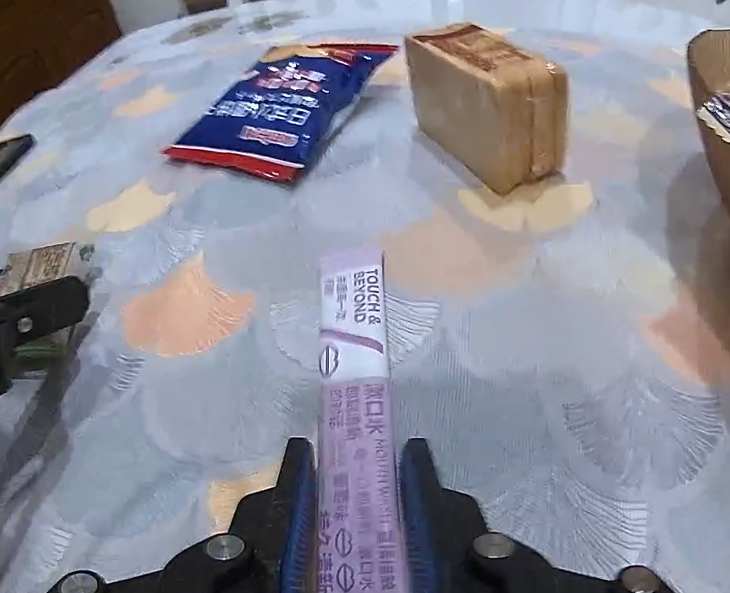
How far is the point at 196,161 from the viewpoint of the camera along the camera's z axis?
0.225m

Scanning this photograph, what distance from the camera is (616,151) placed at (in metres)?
0.193

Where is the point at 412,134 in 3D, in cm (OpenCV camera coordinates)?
(2.3, -7.7, 21.9)

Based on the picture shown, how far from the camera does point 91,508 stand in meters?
0.115

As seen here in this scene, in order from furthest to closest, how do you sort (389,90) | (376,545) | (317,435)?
(389,90) > (317,435) > (376,545)

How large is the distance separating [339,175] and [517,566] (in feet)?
0.561

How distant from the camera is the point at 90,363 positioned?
0.500ft

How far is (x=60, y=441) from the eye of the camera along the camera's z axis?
0.132m

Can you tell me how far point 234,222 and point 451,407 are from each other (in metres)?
0.118

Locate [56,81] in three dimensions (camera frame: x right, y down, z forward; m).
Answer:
(-0.909, -0.660, 1.119)

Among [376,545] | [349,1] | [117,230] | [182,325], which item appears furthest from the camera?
[349,1]

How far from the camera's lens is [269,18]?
43.1 cm

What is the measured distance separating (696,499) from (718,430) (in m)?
0.023

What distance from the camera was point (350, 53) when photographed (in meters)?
0.236

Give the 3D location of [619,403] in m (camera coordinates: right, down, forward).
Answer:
(0.071, 0.029, 0.118)

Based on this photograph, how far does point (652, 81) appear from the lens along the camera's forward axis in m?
0.243

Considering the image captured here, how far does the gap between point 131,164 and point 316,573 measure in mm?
249

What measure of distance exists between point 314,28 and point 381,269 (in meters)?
0.308

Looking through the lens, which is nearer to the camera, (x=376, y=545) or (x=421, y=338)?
(x=376, y=545)

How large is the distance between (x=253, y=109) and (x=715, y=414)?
0.750 ft

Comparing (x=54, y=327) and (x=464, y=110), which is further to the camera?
(x=464, y=110)

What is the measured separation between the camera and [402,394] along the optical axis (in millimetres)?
131

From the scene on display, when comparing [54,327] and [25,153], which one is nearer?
[54,327]
